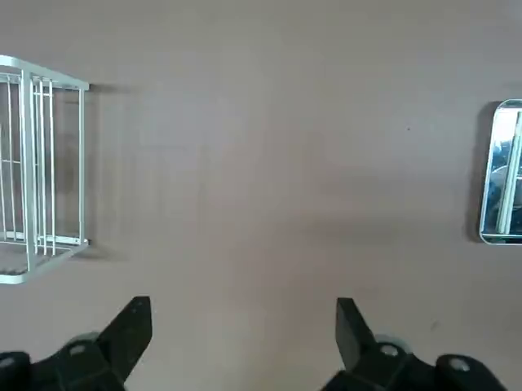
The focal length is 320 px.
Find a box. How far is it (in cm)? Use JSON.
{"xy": [502, 171], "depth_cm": 57.8}
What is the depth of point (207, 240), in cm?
62.0
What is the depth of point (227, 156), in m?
0.594
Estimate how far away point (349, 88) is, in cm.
56.9
